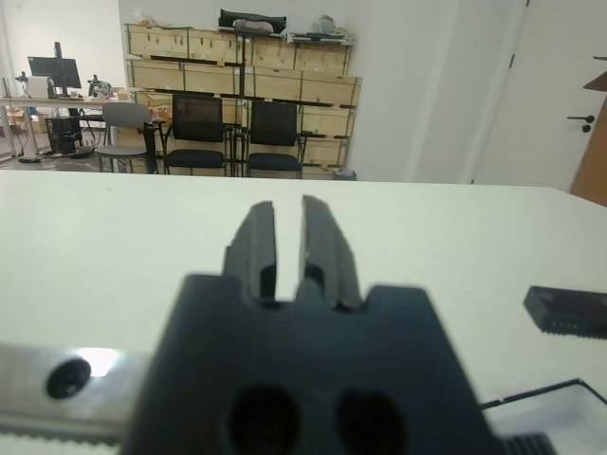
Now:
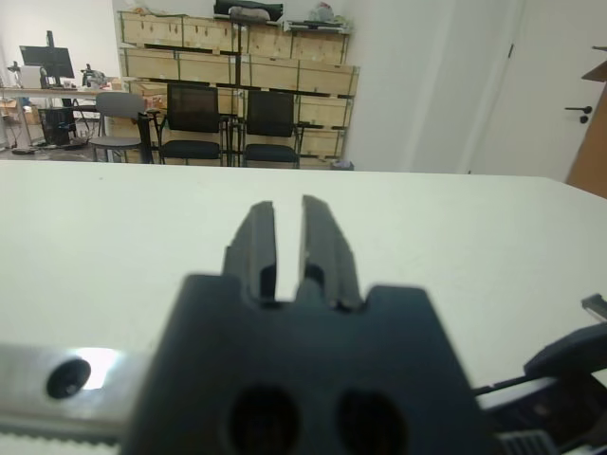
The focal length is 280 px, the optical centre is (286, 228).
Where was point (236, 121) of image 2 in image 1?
[240, 131]
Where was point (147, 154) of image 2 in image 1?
[152, 163]
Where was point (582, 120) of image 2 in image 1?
[585, 129]
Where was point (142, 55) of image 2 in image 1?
[148, 66]
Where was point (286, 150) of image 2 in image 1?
[289, 159]
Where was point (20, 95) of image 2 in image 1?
[27, 104]
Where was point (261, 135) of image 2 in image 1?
[264, 144]
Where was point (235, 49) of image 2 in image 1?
[239, 61]
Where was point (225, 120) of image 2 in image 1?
[229, 130]
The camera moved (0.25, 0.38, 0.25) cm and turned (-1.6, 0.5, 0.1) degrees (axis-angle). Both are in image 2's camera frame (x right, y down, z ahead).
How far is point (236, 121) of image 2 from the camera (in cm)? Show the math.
Match in image 1: (240, 131)
Lens distortion: small
Without the rotation = (240, 131) rotated by (1.6, -0.5, -0.1) degrees = (237, 122)
Shift in x = 237 - 236 = 1 px, too small to triangulate
Depth ≈ 229.0 cm
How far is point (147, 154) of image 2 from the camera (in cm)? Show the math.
Match in image 1: (152, 163)
Lens distortion: small
Without the rotation = (152, 163) rotated by (1.6, -0.5, -0.1) degrees = (148, 155)
Shift in x = 148 - 147 = 1 px, too small to triangulate
Depth ≈ 204.1 cm
